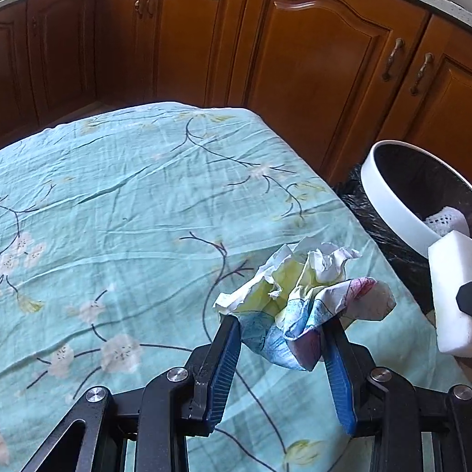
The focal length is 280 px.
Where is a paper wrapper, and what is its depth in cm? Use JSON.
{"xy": [300, 288], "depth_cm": 10.6}
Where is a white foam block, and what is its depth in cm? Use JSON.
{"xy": [457, 261], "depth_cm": 15.3}
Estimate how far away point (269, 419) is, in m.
0.139
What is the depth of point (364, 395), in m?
0.071
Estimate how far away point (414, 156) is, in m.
0.359
